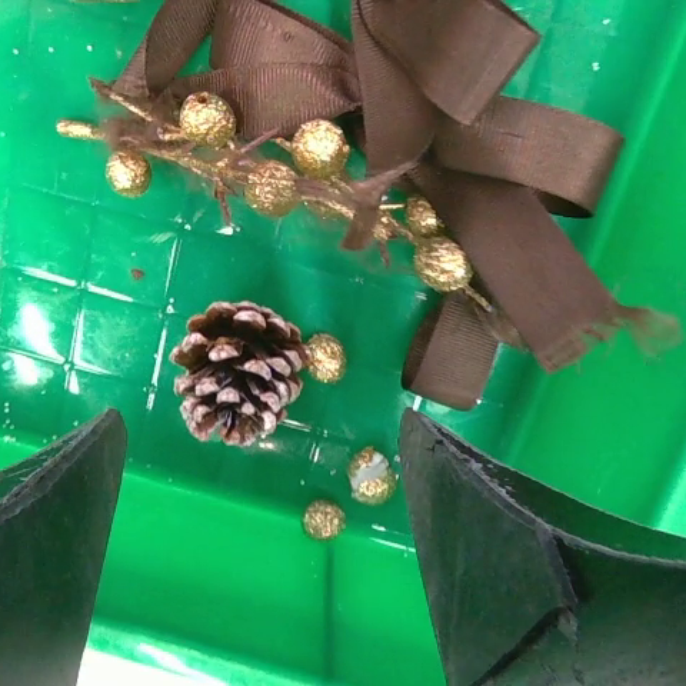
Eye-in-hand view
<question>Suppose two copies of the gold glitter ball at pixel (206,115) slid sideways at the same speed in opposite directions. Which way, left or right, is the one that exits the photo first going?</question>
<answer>Left</answer>
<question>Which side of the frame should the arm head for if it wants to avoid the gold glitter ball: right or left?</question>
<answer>Right</answer>
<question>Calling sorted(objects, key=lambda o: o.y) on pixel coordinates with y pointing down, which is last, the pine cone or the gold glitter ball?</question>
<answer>The pine cone</answer>
